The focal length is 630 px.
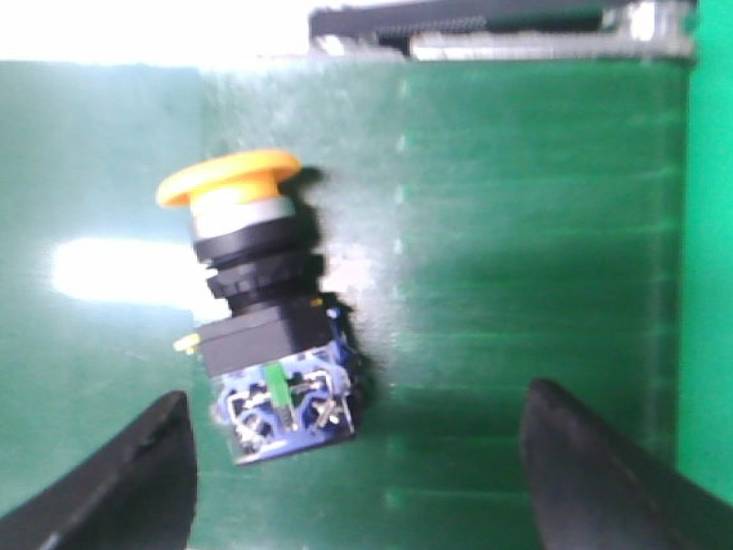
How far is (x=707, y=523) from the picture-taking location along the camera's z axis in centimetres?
6.9

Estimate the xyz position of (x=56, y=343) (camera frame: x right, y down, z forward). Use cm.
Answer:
(-9.7, 2.1, 19.8)

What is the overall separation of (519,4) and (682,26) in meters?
0.046

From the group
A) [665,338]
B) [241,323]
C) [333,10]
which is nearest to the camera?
[241,323]

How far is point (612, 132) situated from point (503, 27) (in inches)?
1.81

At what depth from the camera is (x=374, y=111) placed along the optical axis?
0.189 m

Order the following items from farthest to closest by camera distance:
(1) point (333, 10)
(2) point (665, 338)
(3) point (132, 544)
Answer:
1. (1) point (333, 10)
2. (2) point (665, 338)
3. (3) point (132, 544)

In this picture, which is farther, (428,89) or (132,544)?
(428,89)

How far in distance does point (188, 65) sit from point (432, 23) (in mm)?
77

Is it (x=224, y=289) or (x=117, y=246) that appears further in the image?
(x=117, y=246)

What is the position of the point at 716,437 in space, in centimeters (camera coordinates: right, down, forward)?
(13.1, 6.0, 24.3)

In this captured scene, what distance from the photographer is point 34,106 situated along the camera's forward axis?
0.199 metres

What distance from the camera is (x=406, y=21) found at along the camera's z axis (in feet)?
0.667

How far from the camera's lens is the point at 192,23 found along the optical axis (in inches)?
9.06

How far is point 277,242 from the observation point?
16.7cm

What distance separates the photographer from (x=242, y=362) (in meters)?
0.161

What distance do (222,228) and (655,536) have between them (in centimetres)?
12.3

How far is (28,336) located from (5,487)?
0.048m

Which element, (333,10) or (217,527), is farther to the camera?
(333,10)

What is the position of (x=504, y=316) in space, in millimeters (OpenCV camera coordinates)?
(40, 12, 186)

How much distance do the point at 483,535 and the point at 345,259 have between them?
0.089 meters

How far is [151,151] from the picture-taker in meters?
0.196

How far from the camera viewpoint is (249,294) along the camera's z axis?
0.544 ft
